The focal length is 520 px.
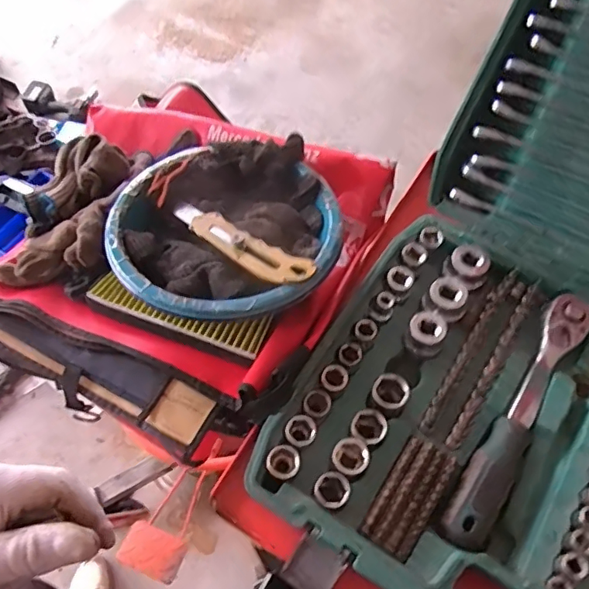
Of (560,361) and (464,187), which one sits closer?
(560,361)

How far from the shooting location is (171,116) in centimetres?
62.9

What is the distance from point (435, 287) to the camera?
489mm

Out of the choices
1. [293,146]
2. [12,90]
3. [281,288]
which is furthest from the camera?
[12,90]

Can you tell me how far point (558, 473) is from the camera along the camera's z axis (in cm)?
42.2

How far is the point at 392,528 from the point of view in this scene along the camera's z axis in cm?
38.1

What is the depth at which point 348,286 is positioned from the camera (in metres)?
0.507

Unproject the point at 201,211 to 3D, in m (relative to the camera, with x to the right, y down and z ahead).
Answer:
(-0.089, -0.077, 0.500)

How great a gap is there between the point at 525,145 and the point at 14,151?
1.858 meters

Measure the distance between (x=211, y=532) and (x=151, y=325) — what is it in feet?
3.470

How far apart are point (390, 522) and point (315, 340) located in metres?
0.158

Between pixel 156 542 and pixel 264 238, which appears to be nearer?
pixel 264 238

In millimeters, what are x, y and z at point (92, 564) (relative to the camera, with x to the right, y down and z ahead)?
(-511, 683, 1237)

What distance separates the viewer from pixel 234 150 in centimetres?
53.2

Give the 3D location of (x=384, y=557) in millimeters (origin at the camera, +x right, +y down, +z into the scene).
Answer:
(66, 192, 373)

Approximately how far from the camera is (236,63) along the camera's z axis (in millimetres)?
2276

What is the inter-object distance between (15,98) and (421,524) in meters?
2.368

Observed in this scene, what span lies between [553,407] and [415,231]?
199mm

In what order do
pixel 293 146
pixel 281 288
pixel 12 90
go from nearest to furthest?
pixel 281 288, pixel 293 146, pixel 12 90

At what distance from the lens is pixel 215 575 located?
128.8cm

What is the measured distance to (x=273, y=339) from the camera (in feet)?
1.549

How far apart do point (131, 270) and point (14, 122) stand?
6.456 ft

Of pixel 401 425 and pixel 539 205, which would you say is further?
pixel 539 205
